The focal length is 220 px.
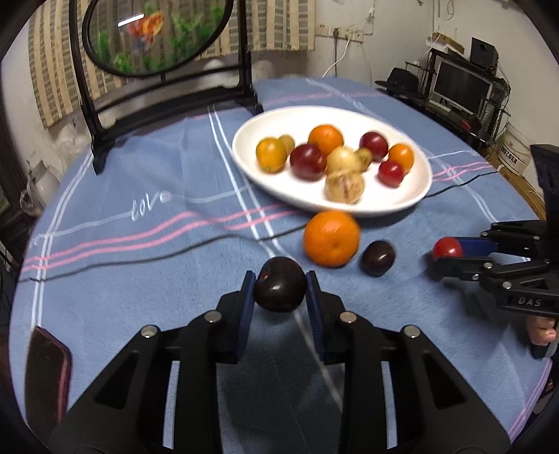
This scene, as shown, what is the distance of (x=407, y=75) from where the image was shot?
2.817 feet

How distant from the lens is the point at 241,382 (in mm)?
109

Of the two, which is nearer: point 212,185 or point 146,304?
point 146,304

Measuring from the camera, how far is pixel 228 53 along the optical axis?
2.331 feet

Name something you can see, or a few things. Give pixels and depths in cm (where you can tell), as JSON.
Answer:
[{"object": "stand", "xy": [157, 35]}, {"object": "dark red phone", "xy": [45, 377]}, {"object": "white oval plate", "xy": [412, 196], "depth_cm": 19.0}, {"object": "monitor", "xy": [461, 84]}, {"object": "dark purple plum", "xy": [280, 289], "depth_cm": 10.4}]

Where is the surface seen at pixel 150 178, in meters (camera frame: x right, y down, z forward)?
(-0.174, -0.057, 0.247)

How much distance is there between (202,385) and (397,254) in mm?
186

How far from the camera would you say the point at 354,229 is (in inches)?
6.08

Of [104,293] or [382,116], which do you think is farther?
[382,116]

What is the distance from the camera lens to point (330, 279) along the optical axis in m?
0.16

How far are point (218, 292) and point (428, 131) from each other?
48.7 centimetres

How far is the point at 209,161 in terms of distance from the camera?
0.27m

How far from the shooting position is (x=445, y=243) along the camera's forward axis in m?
0.14

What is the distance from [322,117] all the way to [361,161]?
0.14m

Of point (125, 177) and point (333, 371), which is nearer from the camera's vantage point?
point (333, 371)

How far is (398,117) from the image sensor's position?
0.38m

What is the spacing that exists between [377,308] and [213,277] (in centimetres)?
13.2

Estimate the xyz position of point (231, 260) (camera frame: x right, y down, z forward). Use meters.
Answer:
(-0.039, 0.031, 0.169)
